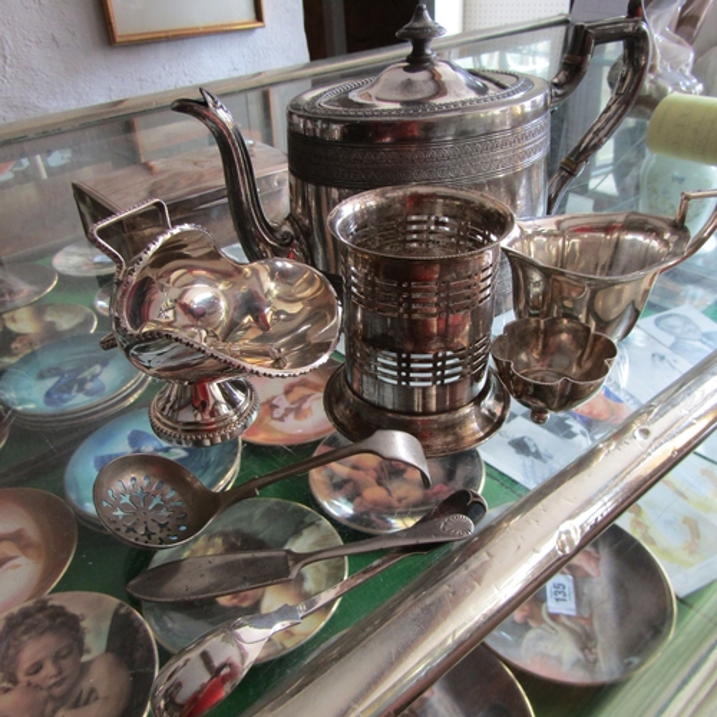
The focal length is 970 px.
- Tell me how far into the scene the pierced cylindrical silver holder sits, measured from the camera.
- ~45.5 centimeters
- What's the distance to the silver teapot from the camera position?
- ~52.3 centimeters
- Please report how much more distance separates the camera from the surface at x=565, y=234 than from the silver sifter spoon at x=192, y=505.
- ~9.4 centimeters
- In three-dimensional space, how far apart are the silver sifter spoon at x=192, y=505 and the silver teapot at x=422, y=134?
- ~23.1 centimeters
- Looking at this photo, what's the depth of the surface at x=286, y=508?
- ~47.8 centimeters
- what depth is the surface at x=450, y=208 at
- ~50.4 centimeters
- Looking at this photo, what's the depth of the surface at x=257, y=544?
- ~46.0 centimeters
